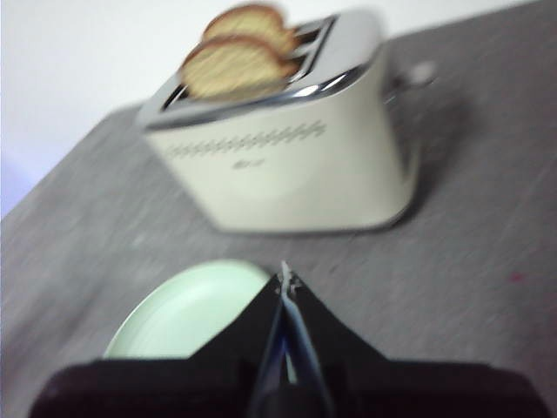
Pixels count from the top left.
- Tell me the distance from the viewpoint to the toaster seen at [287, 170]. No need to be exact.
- 35 centimetres.
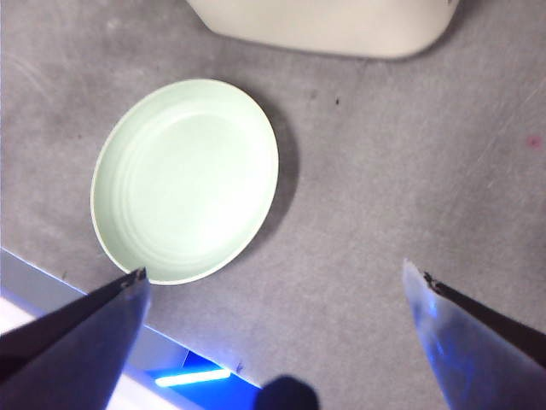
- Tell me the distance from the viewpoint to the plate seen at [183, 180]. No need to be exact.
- 37 centimetres.
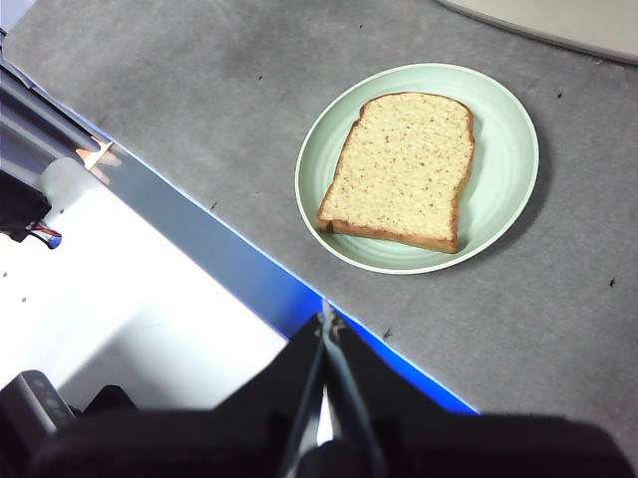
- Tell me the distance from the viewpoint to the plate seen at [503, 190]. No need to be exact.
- 36 centimetres.
